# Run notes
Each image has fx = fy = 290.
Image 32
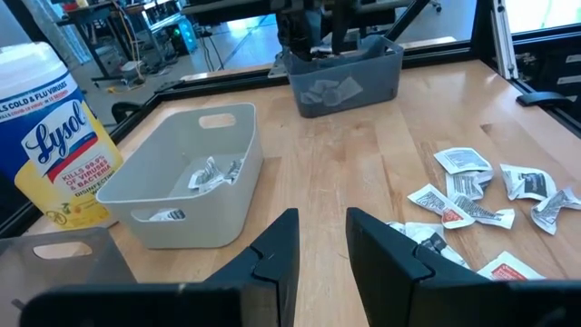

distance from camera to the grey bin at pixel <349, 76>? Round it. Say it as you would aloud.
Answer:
forty-eight centimetres
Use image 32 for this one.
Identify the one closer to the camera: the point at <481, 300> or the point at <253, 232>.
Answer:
the point at <481, 300>
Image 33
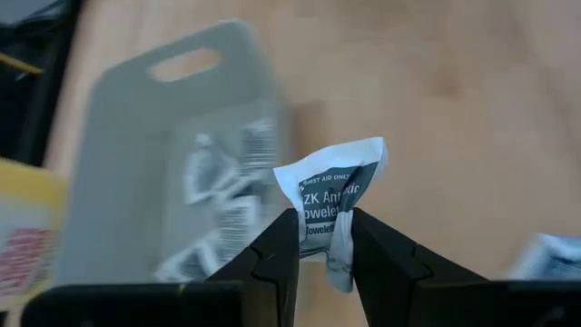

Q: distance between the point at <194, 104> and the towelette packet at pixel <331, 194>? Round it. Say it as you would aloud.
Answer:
nineteen centimetres
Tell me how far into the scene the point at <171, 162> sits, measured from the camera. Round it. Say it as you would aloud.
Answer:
twenty-seven centimetres
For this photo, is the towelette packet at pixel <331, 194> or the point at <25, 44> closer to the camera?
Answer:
the towelette packet at pixel <331, 194>
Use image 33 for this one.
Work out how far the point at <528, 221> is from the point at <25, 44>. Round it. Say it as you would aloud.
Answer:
sixty-two centimetres
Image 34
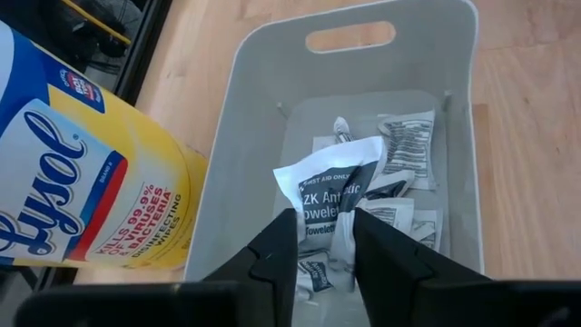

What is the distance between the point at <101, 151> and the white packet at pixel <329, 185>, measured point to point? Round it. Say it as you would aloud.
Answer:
eleven centimetres
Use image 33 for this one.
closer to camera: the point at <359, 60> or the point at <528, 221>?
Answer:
the point at <528, 221>
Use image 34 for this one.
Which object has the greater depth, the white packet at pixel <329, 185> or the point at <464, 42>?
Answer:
the point at <464, 42>
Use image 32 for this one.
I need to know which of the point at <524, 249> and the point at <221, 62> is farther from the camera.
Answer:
the point at <221, 62>
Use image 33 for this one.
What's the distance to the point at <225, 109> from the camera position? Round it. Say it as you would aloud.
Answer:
twenty-six centimetres
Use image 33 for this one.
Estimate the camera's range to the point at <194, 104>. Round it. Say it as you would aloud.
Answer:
twenty-six centimetres
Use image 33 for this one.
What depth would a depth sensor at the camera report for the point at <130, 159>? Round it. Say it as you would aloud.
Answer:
twenty-three centimetres
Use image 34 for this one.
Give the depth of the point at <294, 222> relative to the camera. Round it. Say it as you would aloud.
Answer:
nine centimetres
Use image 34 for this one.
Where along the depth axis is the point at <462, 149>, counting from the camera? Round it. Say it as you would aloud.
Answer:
seventeen centimetres
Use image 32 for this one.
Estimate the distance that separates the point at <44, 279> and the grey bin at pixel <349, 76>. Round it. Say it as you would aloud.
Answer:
forty-seven centimetres
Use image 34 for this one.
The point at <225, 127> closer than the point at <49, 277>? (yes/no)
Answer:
yes
